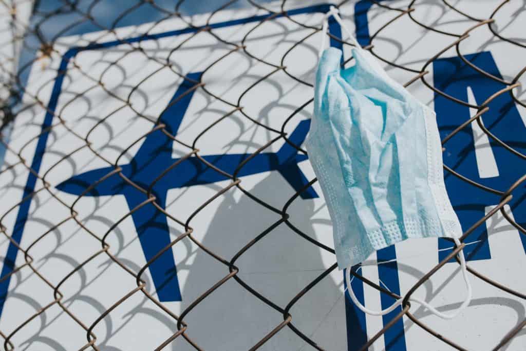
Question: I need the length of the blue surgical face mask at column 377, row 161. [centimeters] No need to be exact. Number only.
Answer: 27

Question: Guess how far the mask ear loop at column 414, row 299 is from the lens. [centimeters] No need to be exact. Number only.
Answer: 71

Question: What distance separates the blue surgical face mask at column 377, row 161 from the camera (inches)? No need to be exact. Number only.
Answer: 28

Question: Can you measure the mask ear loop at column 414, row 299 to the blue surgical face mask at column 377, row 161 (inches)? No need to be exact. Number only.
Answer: 5

